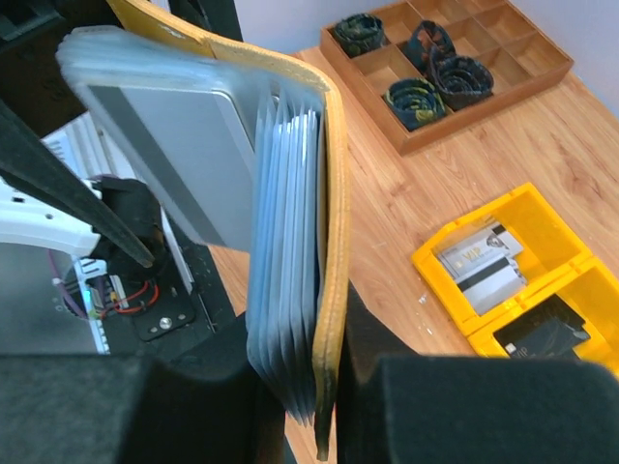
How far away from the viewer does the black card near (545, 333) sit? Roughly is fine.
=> 20 in
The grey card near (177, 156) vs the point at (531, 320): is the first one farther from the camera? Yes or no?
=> no
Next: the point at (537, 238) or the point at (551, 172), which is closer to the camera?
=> the point at (537, 238)
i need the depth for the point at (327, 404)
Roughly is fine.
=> 3 in
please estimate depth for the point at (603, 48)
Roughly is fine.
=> 26 in
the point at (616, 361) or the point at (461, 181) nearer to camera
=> the point at (616, 361)
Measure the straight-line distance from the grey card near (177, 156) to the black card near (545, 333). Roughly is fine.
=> 20 in
